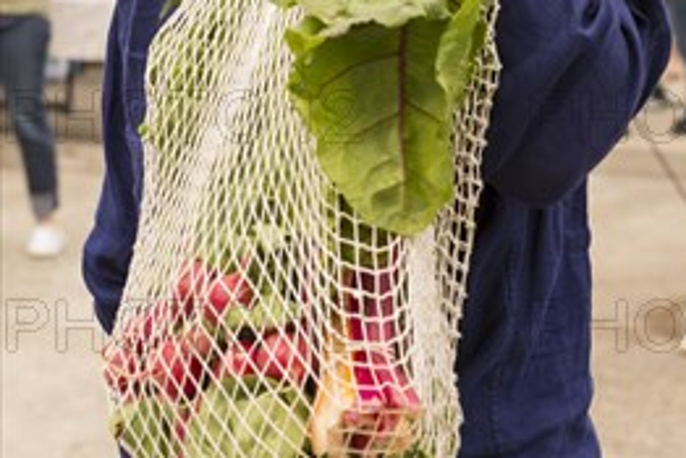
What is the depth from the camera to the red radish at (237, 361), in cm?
197.0
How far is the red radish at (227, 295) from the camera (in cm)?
199.4
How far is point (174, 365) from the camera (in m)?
2.018
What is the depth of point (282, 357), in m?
1.952
